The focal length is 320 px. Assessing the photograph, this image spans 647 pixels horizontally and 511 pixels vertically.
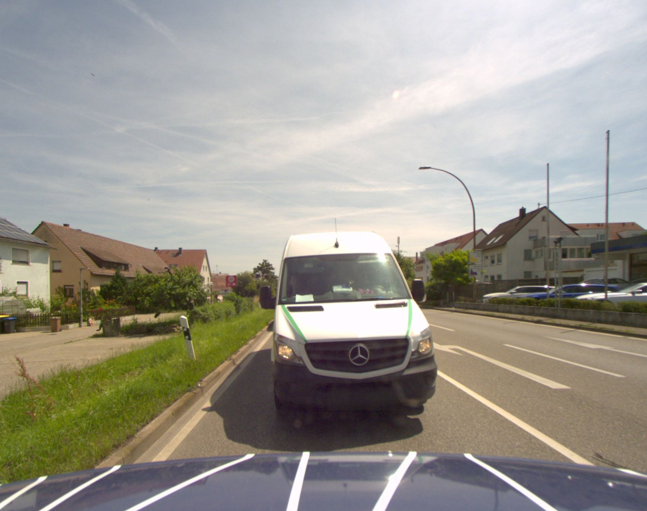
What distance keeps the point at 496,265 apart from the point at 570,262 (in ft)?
29.3

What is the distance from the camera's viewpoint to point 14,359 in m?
10.5

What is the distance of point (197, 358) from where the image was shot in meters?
6.52

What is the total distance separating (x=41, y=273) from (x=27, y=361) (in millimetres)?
23280

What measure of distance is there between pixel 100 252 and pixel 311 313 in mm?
45430

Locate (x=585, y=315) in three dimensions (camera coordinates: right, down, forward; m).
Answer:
(10.02, 2.36, 12.50)

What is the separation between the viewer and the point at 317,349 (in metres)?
3.17

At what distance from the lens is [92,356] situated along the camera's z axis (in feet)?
34.9

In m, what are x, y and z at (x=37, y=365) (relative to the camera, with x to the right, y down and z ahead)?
(-9.23, 3.52, 9.27)

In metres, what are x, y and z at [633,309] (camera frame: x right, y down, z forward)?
(10.31, 1.87, 10.99)

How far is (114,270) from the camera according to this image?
3870 centimetres

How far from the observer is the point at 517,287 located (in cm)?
2650

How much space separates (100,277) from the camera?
35.7 m

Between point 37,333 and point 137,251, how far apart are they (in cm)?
3605

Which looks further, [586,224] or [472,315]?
[586,224]

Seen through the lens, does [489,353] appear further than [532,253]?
No

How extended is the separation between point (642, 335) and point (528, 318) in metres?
5.40

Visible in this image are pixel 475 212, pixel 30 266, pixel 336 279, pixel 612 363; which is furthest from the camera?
pixel 30 266

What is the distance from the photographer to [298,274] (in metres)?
4.68

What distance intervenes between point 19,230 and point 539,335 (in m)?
39.2

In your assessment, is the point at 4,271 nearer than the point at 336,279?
No

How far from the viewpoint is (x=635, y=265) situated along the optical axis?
22998 millimetres

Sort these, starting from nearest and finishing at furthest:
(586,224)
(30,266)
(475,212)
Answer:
1. (475,212)
2. (30,266)
3. (586,224)
